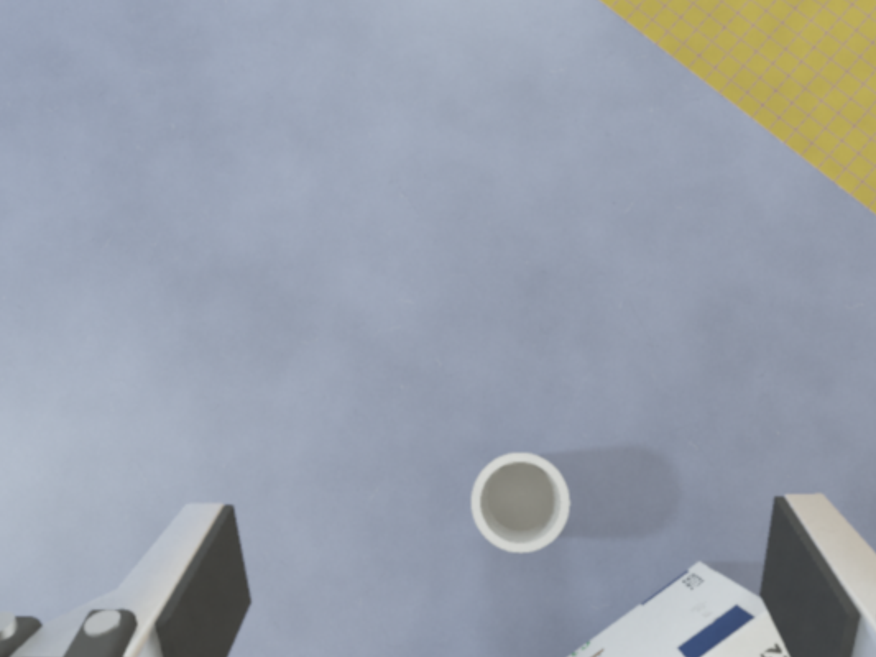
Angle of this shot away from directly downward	12°
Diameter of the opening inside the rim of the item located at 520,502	2.7 centimetres
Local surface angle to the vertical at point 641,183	90°
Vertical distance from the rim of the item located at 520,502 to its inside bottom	2.9 centimetres
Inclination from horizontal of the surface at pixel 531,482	0°
